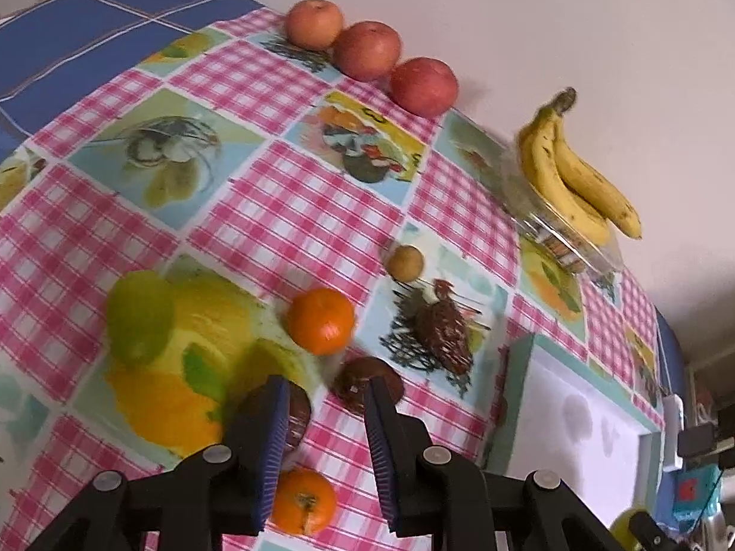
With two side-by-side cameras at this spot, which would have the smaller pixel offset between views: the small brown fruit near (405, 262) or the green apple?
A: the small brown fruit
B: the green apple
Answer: A
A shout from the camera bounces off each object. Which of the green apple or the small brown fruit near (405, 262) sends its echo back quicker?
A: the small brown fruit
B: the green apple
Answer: B
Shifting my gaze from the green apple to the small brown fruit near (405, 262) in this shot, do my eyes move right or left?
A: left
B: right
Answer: B
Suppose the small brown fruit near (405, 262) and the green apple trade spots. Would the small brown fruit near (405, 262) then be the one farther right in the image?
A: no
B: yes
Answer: A
